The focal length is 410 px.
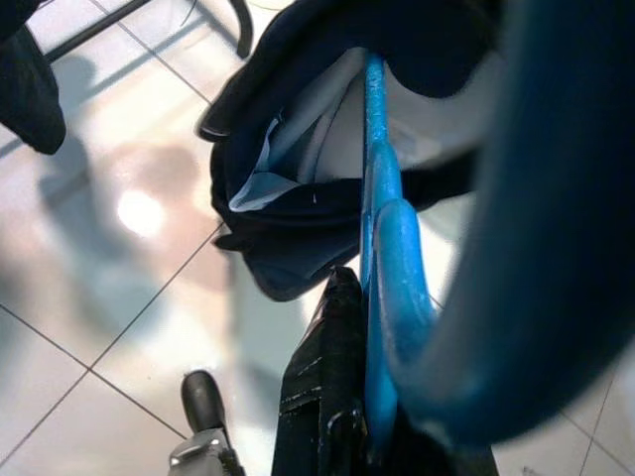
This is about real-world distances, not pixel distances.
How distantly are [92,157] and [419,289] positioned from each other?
2.526ft

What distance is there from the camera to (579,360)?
0.220ft

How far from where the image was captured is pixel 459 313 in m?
0.073

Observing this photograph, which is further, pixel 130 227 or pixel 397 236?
pixel 130 227

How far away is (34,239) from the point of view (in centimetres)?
66.5

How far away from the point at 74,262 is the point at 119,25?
0.460 metres

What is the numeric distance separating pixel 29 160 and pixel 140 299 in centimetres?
30.6

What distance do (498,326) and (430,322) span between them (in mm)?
13

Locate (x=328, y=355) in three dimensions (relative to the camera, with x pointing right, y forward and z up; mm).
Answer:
(2, 71, -21)

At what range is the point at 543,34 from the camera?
67mm

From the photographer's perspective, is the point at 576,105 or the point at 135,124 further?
the point at 135,124

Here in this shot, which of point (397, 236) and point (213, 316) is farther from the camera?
point (213, 316)

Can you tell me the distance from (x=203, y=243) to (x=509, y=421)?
0.724 meters

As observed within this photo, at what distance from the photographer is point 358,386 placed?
2.79 inches

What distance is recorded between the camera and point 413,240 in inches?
3.17

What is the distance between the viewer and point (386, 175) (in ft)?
0.350

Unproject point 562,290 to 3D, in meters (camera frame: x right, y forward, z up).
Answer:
(0.040, 0.065, -0.009)

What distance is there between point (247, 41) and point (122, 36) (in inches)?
9.31

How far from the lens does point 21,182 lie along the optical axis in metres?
0.680

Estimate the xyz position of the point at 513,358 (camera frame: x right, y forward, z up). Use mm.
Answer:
(33, 68, -21)

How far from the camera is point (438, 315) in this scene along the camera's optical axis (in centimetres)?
7.7
